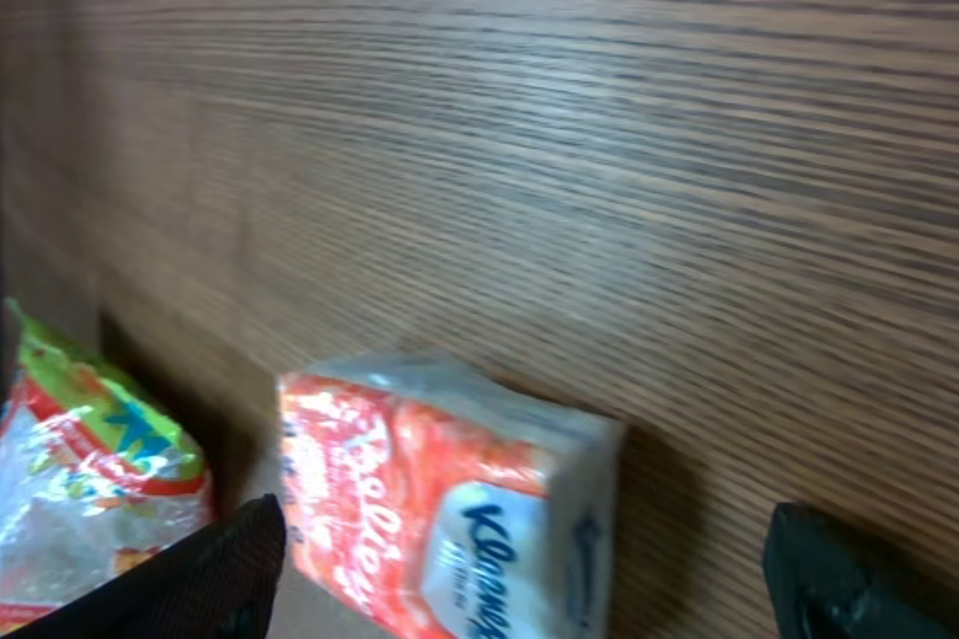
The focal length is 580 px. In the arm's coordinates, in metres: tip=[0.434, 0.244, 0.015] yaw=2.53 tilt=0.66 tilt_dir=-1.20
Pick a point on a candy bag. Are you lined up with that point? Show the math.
Candy bag: at (450, 476)
Spot straight below the gripper: (524, 529)
Gap right in the image ~ -0.014 m
Gap up in the image ~ 0.007 m
Image right, in the arm's axes = (cos(yaw), sin(yaw)) = (cos(2.53), sin(2.53)) = (-0.819, 0.574)
Image up, in the arm's axes = (-sin(yaw), cos(yaw)) = (-0.574, -0.819)
Move = gap right * image right + gap up * image up = -0.014 * (-0.819, 0.574) + 0.007 * (-0.574, -0.819) = (0.007, -0.014) m
Goal = tip + move = (0.434, 0.244) + (0.007, -0.014) = (0.441, 0.230) m
Length of the move = sqrt(0.007**2 + (-0.014)**2) = 0.016 m
Lined up (within 0.02 m)? 0.016 < 0.02, so yes
